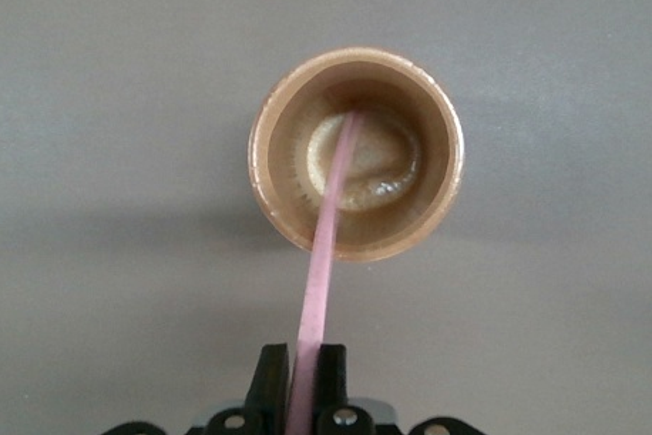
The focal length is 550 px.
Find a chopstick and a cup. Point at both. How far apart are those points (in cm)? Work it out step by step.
Chopstick: at (323, 244), depth ≈ 19.9 cm
Cup: at (356, 59), depth ≈ 21.2 cm
Offset across the image ≈ 7.1 cm
Depth offset = 21.2 − 19.9 = 1.3 cm
Distance = √(offset across the image² + depth offset²) = √(7.1² + 1.3²) = 7.2 cm
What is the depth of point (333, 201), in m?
0.237
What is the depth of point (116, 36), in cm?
33.8
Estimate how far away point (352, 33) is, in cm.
33.0
